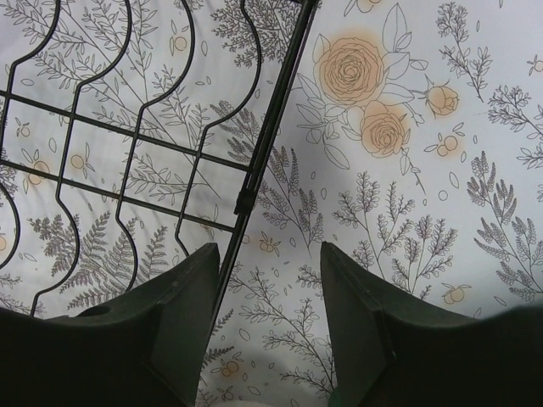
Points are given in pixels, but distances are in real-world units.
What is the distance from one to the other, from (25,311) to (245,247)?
16.1 centimetres

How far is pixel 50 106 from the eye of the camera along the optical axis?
0.200 m

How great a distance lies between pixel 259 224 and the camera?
212 millimetres

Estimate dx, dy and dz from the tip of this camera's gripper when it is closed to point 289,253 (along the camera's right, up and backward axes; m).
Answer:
(0.013, -0.011, -0.067)

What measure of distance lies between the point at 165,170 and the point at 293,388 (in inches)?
6.91

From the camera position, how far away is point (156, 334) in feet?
0.225

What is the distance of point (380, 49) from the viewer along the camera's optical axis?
190mm

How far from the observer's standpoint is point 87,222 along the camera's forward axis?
0.702ft

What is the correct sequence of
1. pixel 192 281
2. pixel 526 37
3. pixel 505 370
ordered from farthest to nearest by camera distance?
1. pixel 526 37
2. pixel 192 281
3. pixel 505 370

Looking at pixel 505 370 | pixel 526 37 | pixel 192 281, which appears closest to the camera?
pixel 505 370

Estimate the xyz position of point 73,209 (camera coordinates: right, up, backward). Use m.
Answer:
(-0.128, -0.002, -0.213)

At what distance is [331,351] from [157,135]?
18.4 cm

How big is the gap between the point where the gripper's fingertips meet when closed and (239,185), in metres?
0.069

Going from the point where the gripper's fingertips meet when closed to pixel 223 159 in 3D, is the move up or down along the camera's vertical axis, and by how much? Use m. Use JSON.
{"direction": "up", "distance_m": 0.048}

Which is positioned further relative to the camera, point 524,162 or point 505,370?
point 524,162

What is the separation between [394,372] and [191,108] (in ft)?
0.589

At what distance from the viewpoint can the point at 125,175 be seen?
201mm

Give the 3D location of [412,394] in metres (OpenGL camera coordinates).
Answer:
(0.024, -0.032, -0.057)

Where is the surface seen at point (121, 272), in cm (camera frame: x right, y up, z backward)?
(-10.0, -4.4, -22.1)

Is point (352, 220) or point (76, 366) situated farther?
point (352, 220)

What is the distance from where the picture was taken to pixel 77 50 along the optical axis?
19.3 centimetres

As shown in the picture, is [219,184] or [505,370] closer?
[505,370]

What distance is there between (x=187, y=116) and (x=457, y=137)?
0.163 m

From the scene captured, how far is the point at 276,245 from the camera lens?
0.706 ft

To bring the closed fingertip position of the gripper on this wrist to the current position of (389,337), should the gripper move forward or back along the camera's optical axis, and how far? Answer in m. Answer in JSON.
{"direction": "back", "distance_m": 0.089}

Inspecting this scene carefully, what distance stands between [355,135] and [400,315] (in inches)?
5.82

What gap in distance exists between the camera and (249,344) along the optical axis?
230 mm
